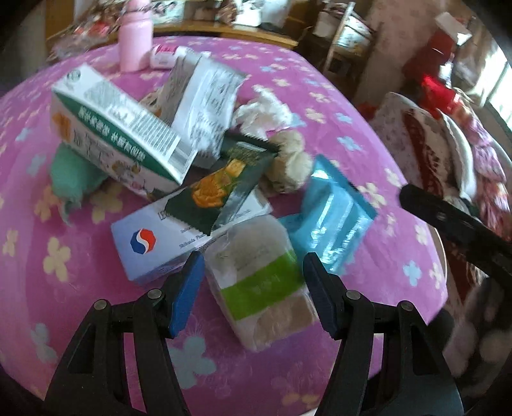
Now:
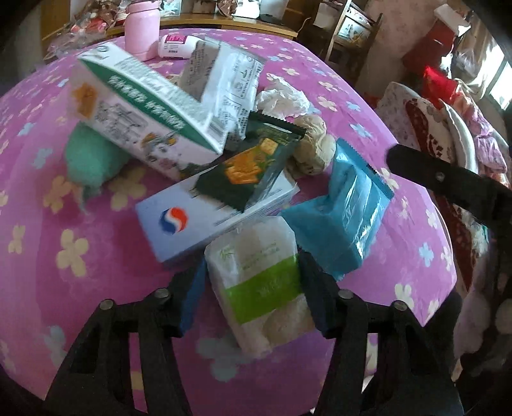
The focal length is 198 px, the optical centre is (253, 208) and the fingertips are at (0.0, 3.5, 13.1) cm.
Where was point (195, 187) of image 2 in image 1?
[163, 210]
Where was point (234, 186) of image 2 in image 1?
[199, 210]
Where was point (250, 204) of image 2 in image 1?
[216, 227]
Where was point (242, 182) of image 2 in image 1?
[208, 206]
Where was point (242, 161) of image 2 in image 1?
[208, 184]
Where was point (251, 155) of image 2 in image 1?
[216, 178]
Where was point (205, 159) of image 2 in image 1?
[167, 187]
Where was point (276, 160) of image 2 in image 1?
[243, 182]
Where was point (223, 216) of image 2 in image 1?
[189, 238]
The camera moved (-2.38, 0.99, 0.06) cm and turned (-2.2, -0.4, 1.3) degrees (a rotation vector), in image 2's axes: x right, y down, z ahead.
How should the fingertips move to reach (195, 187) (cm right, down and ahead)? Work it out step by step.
Match in image 1: (163, 210)
Lens distortion: too large to triangulate
Estimated depth ≈ 12.8 cm
Right of the camera ≈ -3.9 cm
Down from the camera ≈ -1.4 cm
From the fingertips = (right, down, depth) - fingertips = (-3.9, -1.4, 12.8) - (0.0, 3.5, 13.1) = (-3.9, -4.9, -0.3) cm
Is that point where the fingertips would close? no
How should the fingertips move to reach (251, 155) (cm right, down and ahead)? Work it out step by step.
Match in image 1: (216, 178)
Lens distortion: small
Without the rotation = (216, 178) rotated by (2.2, 0.4, -1.3) degrees = (216, 171)
Shift in x = 216 - 251 = -35 px
Pixels from centre = 216 - 253 = -37 px
Depth = (focal length · move right - pixels from centre · move ahead) / shift = (198 · (-2.38) - (-37) · 0.06) / (-35) = (-471.24 - (-2.22)) / (-35) = -469.02 / (-35) = 13.4 cm
Right of the camera = (x - centre x) · depth / focal length = (251 - 253) · 13.4 / 198 = -0.1 cm
Down from the camera = (y - centre y) · depth / focal length = (155 - 208) · 13.4 / 198 = -3.6 cm
From the fingertips = (right, down, depth) - fingertips = (-0.1, -3.6, 13.4) - (0.0, 3.5, 13.1) = (-0.1, -7.1, 0.3) cm
Is that point where the fingertips would close? no
